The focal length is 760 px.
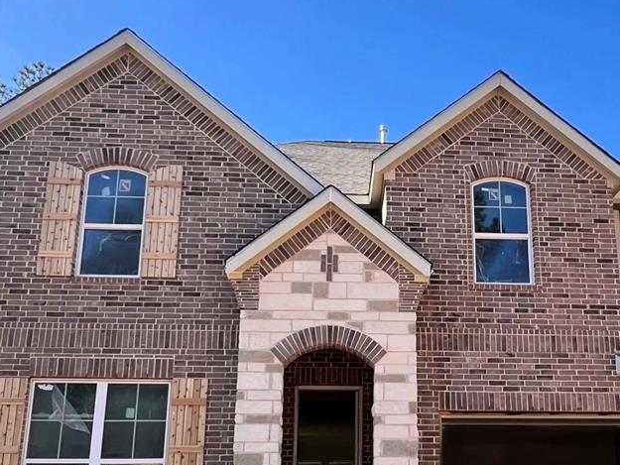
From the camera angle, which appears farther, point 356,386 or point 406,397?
point 356,386

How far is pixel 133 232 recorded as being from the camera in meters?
11.5

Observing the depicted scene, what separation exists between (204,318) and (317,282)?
1.74 m

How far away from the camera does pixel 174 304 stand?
36.4 feet

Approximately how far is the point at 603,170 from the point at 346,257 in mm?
4391

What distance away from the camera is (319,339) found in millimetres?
10429

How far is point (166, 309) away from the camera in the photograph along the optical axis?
1106 centimetres

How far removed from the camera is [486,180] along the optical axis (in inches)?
462

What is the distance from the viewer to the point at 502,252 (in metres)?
11.5

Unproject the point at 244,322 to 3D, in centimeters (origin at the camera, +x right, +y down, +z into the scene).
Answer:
(-88, 123, 1050)

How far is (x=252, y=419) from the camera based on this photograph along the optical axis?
1007 centimetres

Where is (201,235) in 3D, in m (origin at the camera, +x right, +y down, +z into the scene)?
(-1.57, 0.05, 11.42)

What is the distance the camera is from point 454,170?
38.4 feet

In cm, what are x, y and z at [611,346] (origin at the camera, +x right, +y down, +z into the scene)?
(445, 168, 1092)

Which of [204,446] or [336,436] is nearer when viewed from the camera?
[204,446]

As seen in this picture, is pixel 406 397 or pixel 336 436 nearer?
pixel 406 397

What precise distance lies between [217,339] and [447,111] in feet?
16.1

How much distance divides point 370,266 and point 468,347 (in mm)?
1884

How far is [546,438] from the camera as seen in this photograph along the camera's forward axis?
1605cm

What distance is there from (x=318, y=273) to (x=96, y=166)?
3809mm

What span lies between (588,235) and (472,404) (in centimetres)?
318
